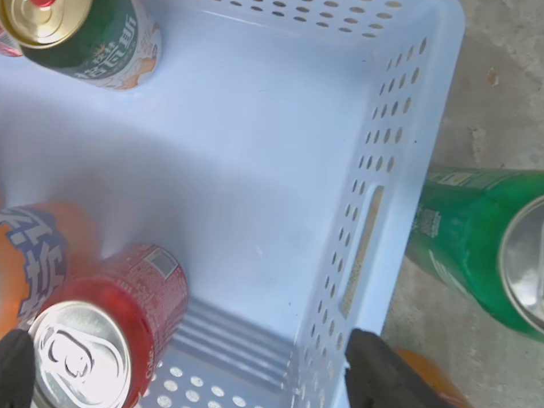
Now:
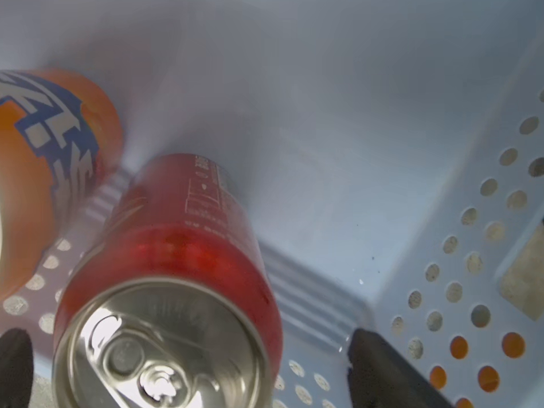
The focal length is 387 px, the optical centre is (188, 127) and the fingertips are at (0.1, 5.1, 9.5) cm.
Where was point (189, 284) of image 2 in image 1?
[86, 302]
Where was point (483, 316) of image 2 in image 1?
[332, 327]
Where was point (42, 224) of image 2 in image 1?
[18, 285]
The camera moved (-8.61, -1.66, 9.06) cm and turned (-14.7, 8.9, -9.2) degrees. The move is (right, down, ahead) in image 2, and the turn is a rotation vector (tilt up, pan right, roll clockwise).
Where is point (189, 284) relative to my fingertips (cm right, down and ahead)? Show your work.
Match in image 1: (86, 302)
Lens distortion: small
With the camera's turn undone = (86, 302) rotated by (14.7, -8.9, 9.2) degrees = (10, 177)
Parallax in x = 10 - 189 = -179 px
Pixels from centre = 10 - 188 = -178 px
Depth = (focal length × move right - pixels from centre × move ahead) / parallax = (387 × (-8.61) - (-178) × 9.06) / (-179) = (-3332.07 - (-1612.68)) / (-179) = -1719.39 / (-179) = 9.6 cm
Right of the camera ≈ 0.0 cm
Down from the camera ≈ 3.6 cm
Offset = (right, down, depth) - fingertips = (0.0, 3.6, 9.6) - (0.1, 5.1, 9.5) = (-0.1, -1.5, 0.1) cm
If I closed now, would that point be between the fingertips? maybe
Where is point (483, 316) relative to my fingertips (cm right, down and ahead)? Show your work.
Match in image 1: (332, 327)
Lens distortion: small
With the camera's turn undone = (332, 327) rotated by (14.7, -8.9, 9.2) degrees = (235, 222)
Parallax in x = 235 - 483 = -248 px
Pixels from centre = 235 - 188 = 47 px
Depth = (focal length × move right - pixels from centre × move ahead) / parallax = (387 × (-8.61) - 47 × 9.06) / (-248) = (-3332.07 - 425.82) / (-248) = -3757.89 / (-248) = 15.2 cm
Right of the camera ≈ 11.6 cm
Down from the camera ≈ 6.9 cm
Offset = (right, down, depth) - fingertips = (11.6, 6.9, 15.2) - (0.1, 5.1, 9.5) = (11.5, 1.8, 5.7) cm
If I closed now, would that point be between the fingertips? no
